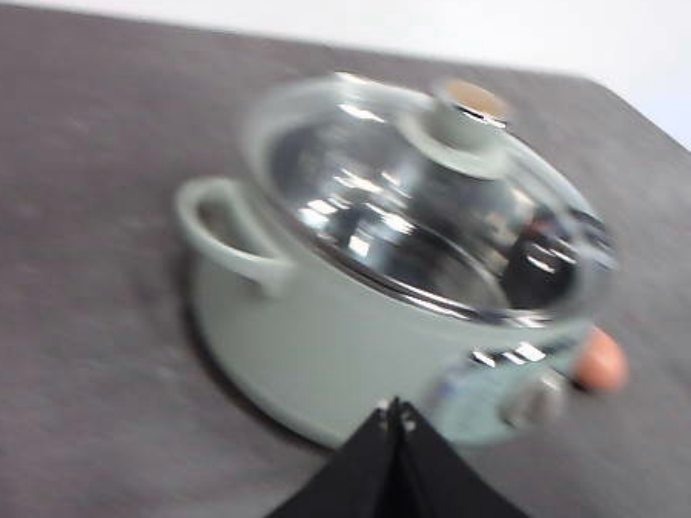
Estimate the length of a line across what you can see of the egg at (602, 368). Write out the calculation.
True size ≈ 4.0 cm
Edge pixels: (594, 389), (613, 342)
Size in the image = √((613 - 594)² + (389 - 342)²) = 51 px
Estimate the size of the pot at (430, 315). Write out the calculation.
True size ≈ 26.6 cm
Edge pixels: (194, 261), (614, 256)
Size in the image = √((614 - 194)² + (261 - 256)²) = 420 px
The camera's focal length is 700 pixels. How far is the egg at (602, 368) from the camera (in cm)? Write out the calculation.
Depth = focal length × true size / size in the image = 700 × 4.0 / 51 = 54.9 cm
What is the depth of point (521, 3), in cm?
104.6
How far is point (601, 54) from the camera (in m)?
1.21
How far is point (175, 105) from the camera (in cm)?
64.9
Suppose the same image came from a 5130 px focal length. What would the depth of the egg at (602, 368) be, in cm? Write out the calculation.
Depth = focal length × true size / size in the image = 5130 × 4.0 / 51 = 402.4 cm
